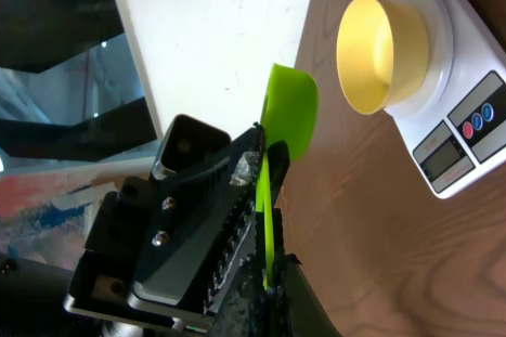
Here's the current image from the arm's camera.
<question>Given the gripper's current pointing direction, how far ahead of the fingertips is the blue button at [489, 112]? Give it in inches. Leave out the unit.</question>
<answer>8.5</answer>
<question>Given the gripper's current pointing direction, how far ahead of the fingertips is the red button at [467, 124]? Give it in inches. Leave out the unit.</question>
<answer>9.2</answer>
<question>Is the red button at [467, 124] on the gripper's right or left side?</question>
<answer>right</answer>
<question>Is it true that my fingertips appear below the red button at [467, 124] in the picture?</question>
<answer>yes</answer>
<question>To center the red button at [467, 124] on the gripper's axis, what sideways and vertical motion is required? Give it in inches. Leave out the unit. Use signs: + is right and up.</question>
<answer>(7.5, -1.3)</answer>
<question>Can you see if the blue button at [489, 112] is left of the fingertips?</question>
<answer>no</answer>
